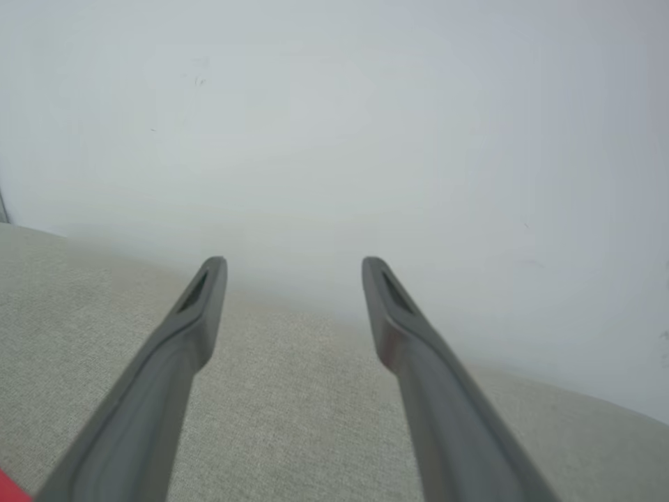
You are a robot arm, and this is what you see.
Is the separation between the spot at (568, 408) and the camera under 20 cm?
nope
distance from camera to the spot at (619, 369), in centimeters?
about 54.6 cm
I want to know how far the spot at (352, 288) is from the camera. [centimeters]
about 60.8 cm
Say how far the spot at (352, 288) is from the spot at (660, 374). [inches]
about 18.1 in
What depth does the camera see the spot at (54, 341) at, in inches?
about 11.7 in
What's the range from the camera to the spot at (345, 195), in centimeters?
about 54.8 cm
